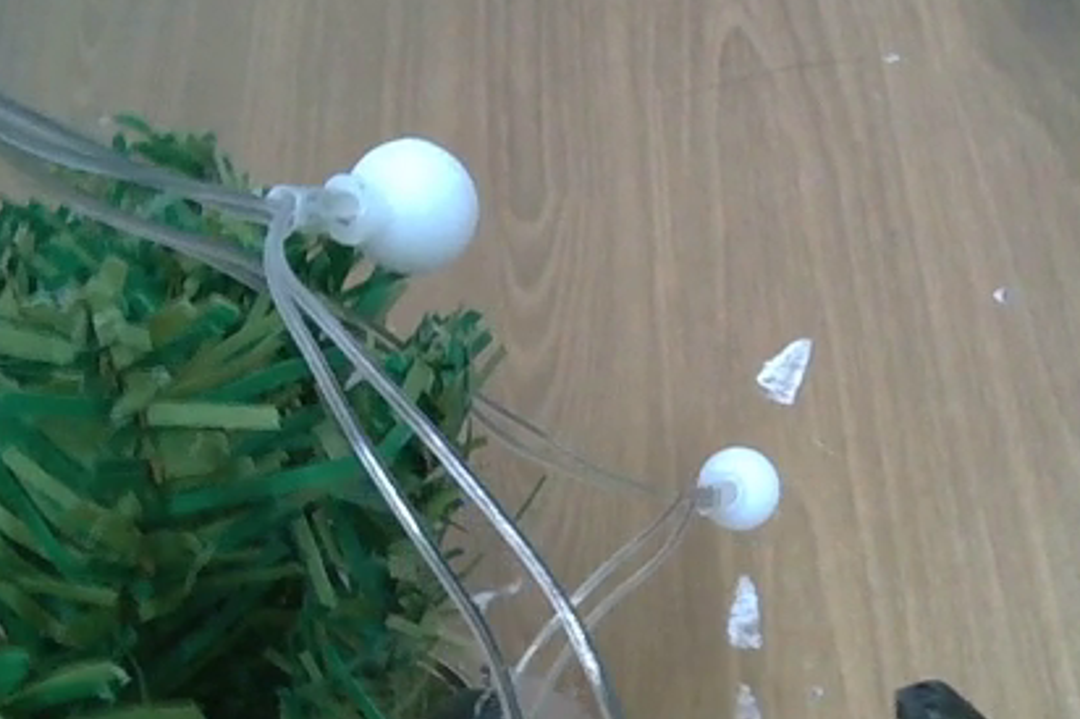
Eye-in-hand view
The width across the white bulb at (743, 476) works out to 0.017 m.
